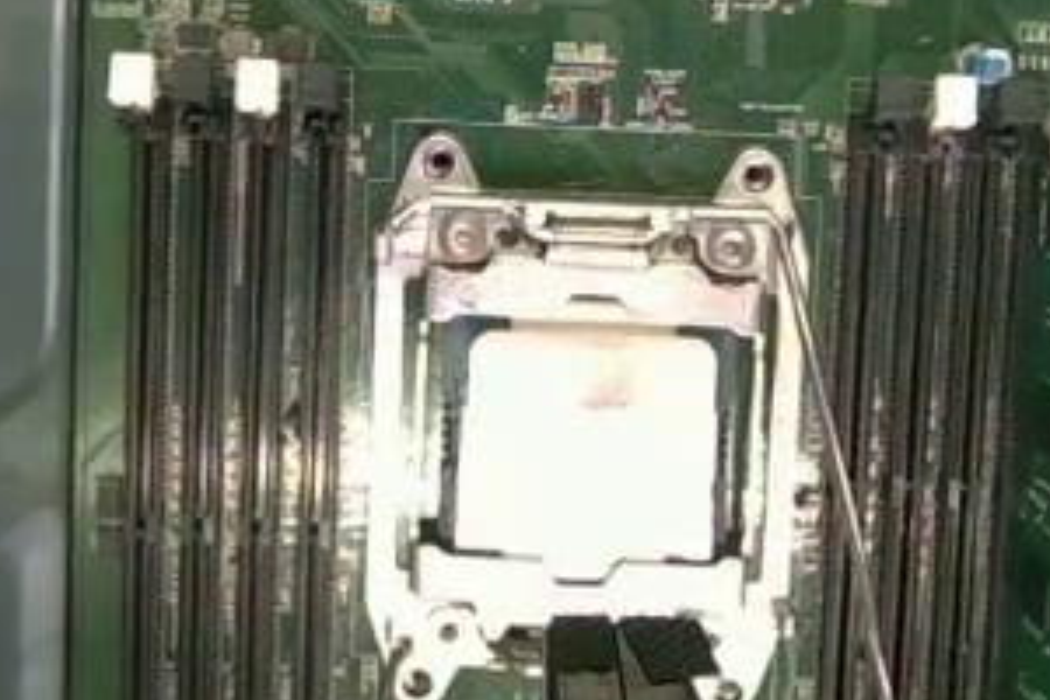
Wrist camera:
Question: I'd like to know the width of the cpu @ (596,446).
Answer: 4.6 centimeters

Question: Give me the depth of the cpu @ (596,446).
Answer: 24.2 centimeters

